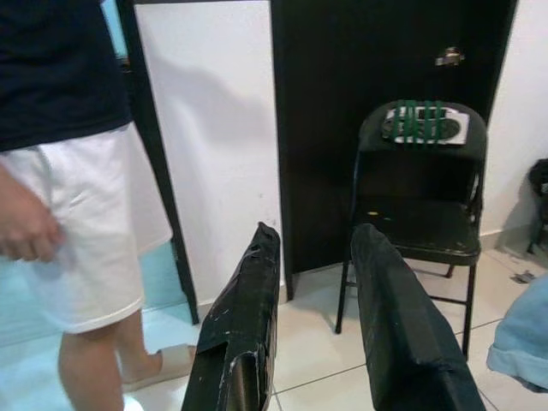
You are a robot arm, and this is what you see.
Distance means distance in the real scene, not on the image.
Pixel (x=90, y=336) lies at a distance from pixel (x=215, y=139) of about 582 millimeters.
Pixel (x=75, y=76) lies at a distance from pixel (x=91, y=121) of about 66 millimeters.
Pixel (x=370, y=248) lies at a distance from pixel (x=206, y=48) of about 934 millimeters.
